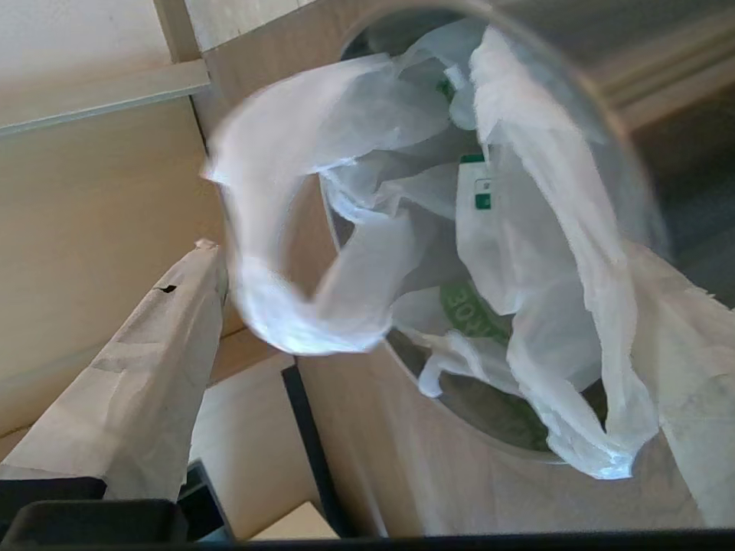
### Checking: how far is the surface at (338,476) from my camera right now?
1.73 metres

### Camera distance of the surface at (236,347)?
1.66 metres

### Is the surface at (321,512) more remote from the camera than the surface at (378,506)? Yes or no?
yes

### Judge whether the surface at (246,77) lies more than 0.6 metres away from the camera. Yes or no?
yes

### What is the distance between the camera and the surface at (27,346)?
1.33 metres

